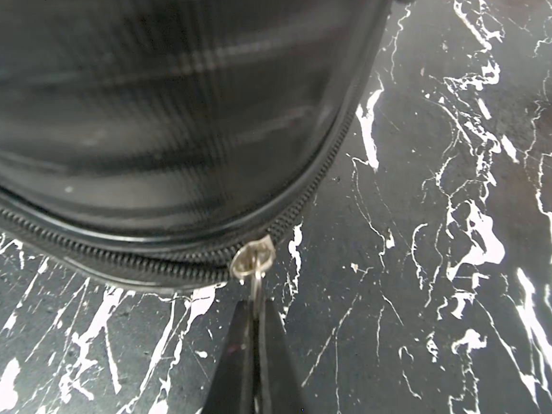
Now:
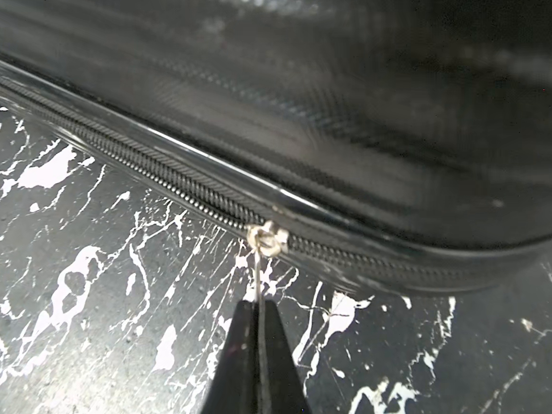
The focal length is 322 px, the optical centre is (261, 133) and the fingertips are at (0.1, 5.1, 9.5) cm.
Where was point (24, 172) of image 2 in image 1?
out of view
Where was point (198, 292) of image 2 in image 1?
[46, 314]
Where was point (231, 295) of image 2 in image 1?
[85, 308]
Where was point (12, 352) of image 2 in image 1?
out of view
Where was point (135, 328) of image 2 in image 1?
out of view
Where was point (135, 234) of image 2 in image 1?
out of view
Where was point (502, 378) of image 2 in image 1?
[337, 317]
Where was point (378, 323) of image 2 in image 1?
[236, 297]
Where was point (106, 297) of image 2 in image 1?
out of view
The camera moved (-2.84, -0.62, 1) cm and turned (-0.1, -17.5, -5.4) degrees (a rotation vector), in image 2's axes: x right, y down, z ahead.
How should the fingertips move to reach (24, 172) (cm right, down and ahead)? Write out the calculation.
Match in image 1: out of view, so can't triangulate
Estimated depth ≈ 23.6 cm
Right of the camera ≈ -17.4 cm
Down from the camera ≈ 2.7 cm
From the fingertips = (right, down, depth) - fingertips = (-17.4, 2.7, 23.6) - (0.1, 5.1, 9.5) = (-17.5, -2.4, 14.1) cm
Is that point where the fingertips would close? no
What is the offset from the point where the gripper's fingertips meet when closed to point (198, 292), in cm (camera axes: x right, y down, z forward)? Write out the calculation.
Match in image 1: (46, 314)
Lens distortion: small
Without the rotation = (46, 314) rotated by (0.1, 17.5, 5.4) degrees = (154, 274)
Shift in x = 154 - 198 = -44 px
Pixels from centre = 154 - 261 = -107 px
Depth = (focal length * move right - pixels from centre * move ahead) / shift = (322 * (-2.84) - (-107) * 1) / (-44) = (-914.48 - (-107)) / (-44) = -807.48 / (-44) = 18.4 cm
Right of the camera ≈ -3.6 cm
Down from the camera ≈ 8.4 cm
From the fingertips = (right, down, depth) - fingertips = (-3.6, 8.4, 18.4) - (0.1, 5.1, 9.5) = (-3.7, 3.3, 8.9) cm
Is that point where the fingertips would close? no
